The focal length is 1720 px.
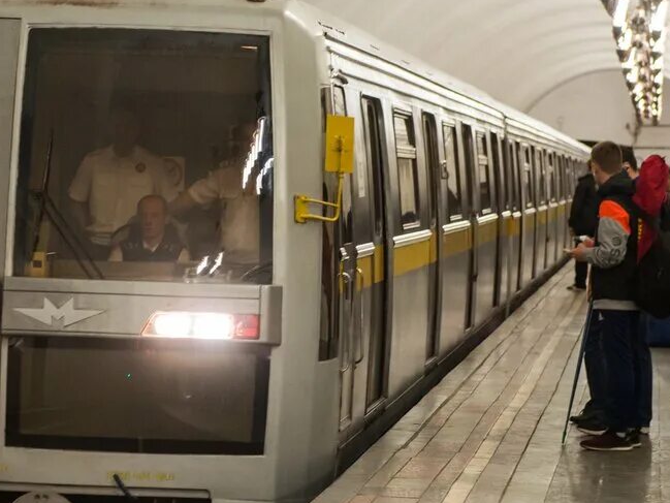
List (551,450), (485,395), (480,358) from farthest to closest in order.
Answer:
(480,358)
(485,395)
(551,450)

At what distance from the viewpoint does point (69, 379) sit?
280 inches

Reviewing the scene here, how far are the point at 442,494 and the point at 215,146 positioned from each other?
84.7 inches

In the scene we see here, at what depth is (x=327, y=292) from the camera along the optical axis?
771cm

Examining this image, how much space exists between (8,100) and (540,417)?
17.4 ft

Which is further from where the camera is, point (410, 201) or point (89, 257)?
point (410, 201)

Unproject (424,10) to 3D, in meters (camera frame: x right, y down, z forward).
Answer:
(1.43, -3.85, 27.72)

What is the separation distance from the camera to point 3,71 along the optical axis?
7251mm

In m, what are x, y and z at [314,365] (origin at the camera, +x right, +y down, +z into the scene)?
(-0.09, 0.50, 7.49)

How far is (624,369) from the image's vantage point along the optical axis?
10.1 metres

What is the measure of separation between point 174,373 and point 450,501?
168cm

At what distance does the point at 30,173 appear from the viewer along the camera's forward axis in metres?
7.20

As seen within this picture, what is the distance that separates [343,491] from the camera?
8.17 m

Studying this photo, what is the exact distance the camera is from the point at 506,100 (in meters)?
47.4

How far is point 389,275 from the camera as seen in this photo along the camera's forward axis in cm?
998

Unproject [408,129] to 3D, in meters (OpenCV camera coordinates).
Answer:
(0.47, -0.79, 11.21)

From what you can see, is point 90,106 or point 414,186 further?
point 414,186

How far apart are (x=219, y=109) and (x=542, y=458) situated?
341 centimetres

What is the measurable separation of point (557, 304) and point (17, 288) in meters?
16.3

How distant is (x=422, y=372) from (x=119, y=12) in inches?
215

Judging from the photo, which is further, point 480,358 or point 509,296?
point 509,296

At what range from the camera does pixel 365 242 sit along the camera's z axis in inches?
360

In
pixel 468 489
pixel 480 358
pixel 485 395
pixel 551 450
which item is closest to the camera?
pixel 468 489
